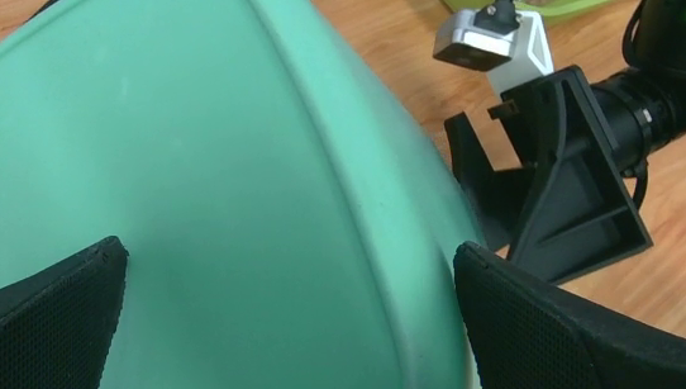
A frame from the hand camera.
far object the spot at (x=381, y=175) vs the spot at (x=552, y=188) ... The spot at (x=552, y=188).
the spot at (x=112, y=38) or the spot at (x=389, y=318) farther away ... The spot at (x=112, y=38).
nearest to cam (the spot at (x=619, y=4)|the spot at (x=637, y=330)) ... The spot at (x=637, y=330).
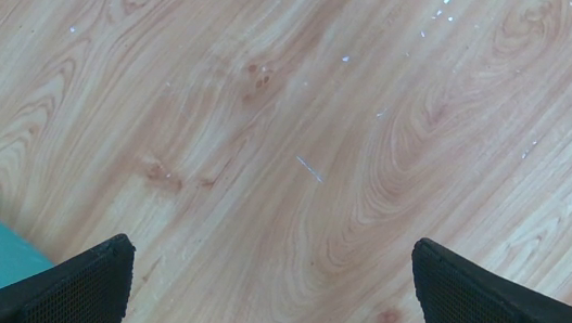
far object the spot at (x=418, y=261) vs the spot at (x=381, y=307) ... The spot at (x=381, y=307).
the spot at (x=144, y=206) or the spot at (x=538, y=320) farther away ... The spot at (x=144, y=206).
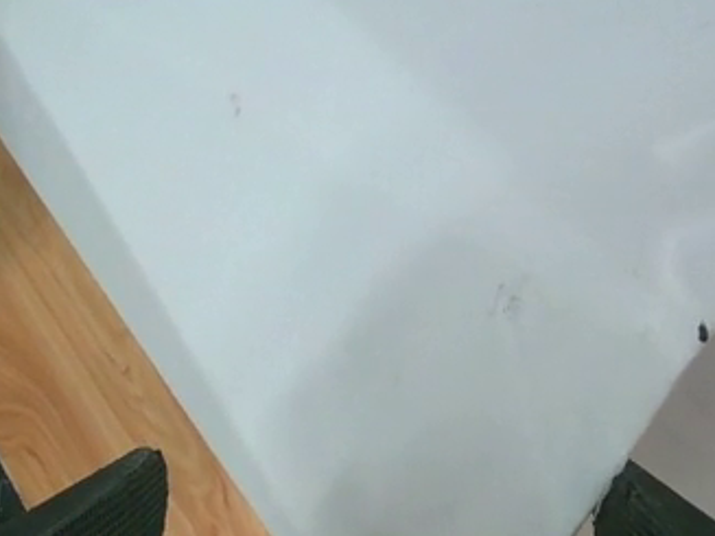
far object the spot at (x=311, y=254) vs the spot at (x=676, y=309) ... The spot at (x=311, y=254).
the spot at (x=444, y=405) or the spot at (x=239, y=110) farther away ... The spot at (x=239, y=110).
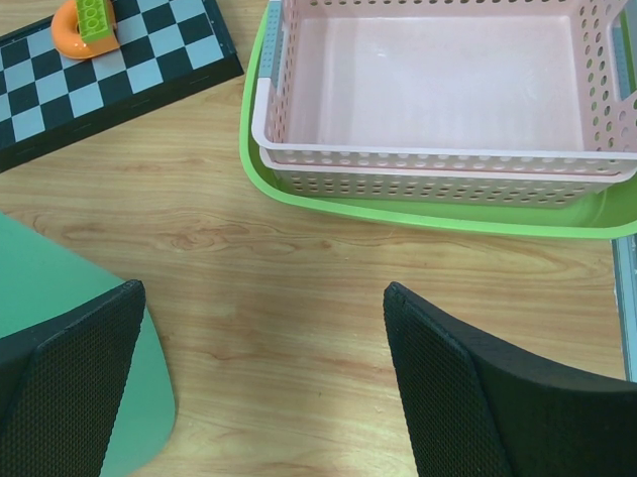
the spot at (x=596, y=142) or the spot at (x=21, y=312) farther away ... The spot at (x=596, y=142).
